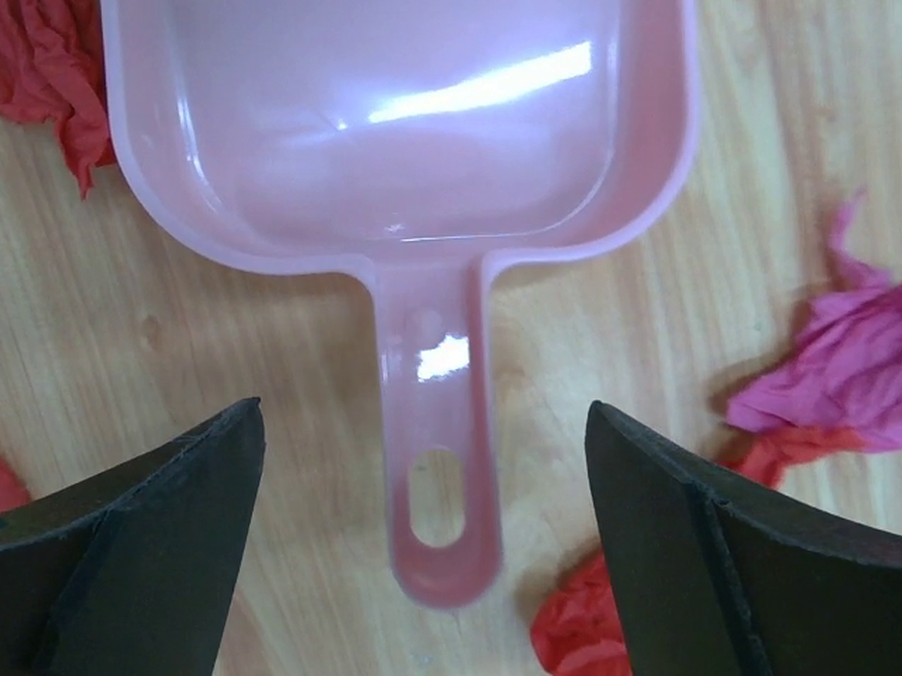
Question: Please tell me how long the handle is. Round it.
Answer: 8 centimetres

Question: For this photo, is the handle or the dustpan closer to the camera?
Answer: The handle

Question: What is the distance between the dustpan at <412, 147> and the handle at <429, 299>, measured point to point? Round it.
Answer: 5 centimetres

